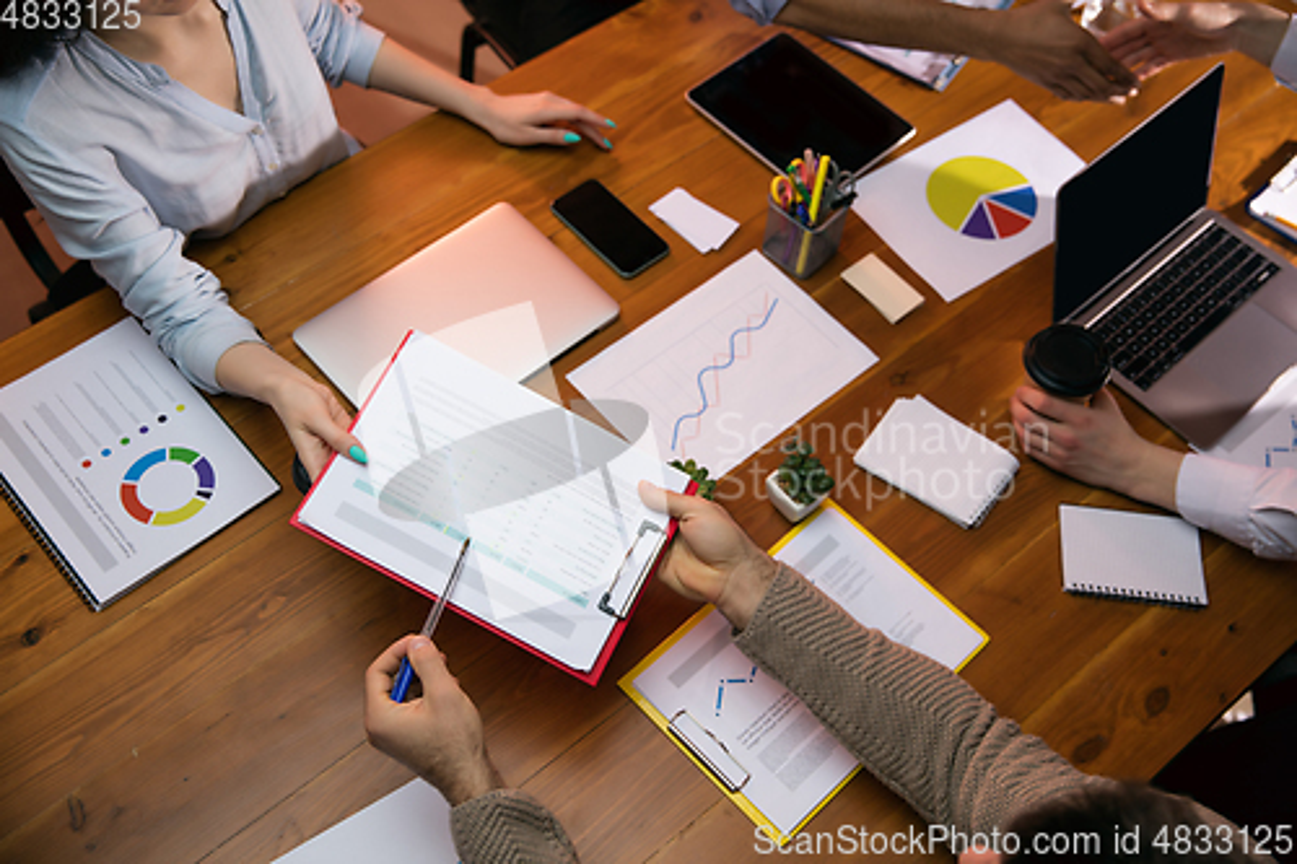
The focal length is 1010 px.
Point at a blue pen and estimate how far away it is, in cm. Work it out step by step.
Location: (429, 626)
Endpoints: (395, 701), (470, 538)
Size in pixels = √((470 − 395)² + (701 − 538)²) = 179 px
Actual size ≈ 15.8 cm
Depth = focal length × actual size ÷ size in pixels = 1010 × 15.8 ÷ 179 = 89.2 cm
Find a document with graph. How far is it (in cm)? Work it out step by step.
Location: (501, 504)
Endpoints: (356, 421), (636, 587)
Size in pixels = √((636 − 356)² + (587 − 421)²) = 326 px
Actual size ≈ 30.3 cm
Depth = focal length × actual size ÷ size in pixels = 1010 × 30.3 ÷ 326 = 93.9 cm
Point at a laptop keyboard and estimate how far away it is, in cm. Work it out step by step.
Location: (1181, 304)
Endpoints: (1114, 361), (1249, 247)
Size in pixels = √((1249 − 1114)² + (361 − 247)²) = 177 px
Actual size ≈ 19.7 cm
Depth = focal length × actual size ÷ size in pixels = 1010 × 19.7 ÷ 177 = 112.4 cm
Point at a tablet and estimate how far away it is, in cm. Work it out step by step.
Location: (797, 110)
Endpoints: (704, 81), (909, 138)
Size in pixels = √((909 − 704)² + (138 − 81)²) = 213 px
Actual size ≈ 26.4 cm
Depth = focal length × actual size ÷ size in pixels = 1010 × 26.4 ÷ 213 = 125.2 cm
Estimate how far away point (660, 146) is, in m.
1.234
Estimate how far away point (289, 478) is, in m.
1.024
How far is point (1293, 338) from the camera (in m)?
1.118
